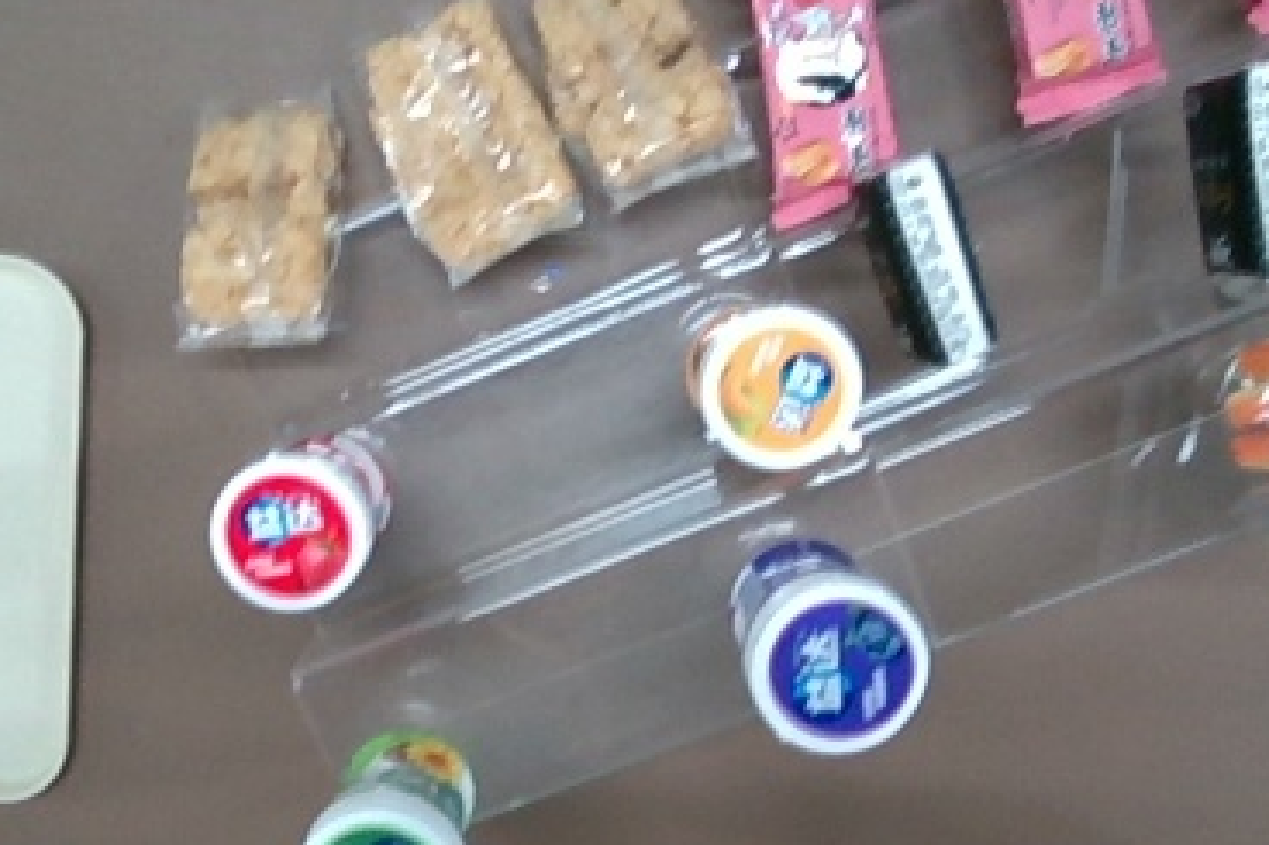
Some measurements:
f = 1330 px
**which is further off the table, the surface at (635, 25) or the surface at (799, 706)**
The surface at (799, 706) is higher.

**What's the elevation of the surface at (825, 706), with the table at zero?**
Its height is 23.2 cm.

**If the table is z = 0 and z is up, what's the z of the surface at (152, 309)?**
It's 0.0 cm up.

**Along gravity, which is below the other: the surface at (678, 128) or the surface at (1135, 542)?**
It's the surface at (1135, 542).

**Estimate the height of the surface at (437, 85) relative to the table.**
Its height is 2.8 cm.

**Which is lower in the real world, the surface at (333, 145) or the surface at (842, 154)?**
The surface at (333, 145) is lower.

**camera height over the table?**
The camera is at 62.8 cm.

